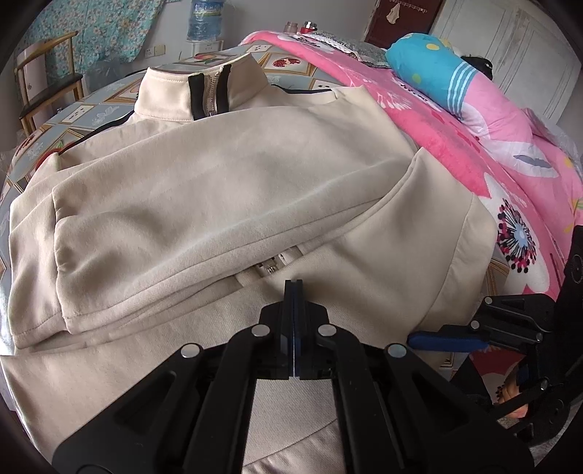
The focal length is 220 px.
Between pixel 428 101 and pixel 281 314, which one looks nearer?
pixel 281 314

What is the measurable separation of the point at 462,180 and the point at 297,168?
0.975 ft

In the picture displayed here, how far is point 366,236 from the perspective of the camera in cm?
15.7

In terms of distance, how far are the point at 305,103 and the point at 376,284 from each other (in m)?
0.279

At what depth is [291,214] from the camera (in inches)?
5.37

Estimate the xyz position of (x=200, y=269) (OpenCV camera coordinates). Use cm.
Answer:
(-4.8, 1.9, 10.7)

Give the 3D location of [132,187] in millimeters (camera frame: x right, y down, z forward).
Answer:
(-127, -35, 141)

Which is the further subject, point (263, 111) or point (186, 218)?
point (263, 111)

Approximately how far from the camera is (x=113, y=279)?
9.7 centimetres

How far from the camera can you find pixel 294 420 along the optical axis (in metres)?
0.083

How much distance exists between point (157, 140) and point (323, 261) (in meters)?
0.174

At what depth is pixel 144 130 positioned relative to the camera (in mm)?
187

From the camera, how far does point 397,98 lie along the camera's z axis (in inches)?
15.01

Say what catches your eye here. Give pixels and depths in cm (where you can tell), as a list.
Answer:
- patterned tablecloth (84, 109)
- beige jacket (226, 190): 15.8 cm

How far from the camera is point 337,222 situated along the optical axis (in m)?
0.151

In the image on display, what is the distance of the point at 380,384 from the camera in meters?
0.062

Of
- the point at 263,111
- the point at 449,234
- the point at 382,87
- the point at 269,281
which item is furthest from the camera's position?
the point at 382,87

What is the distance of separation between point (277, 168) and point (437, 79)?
88.5cm
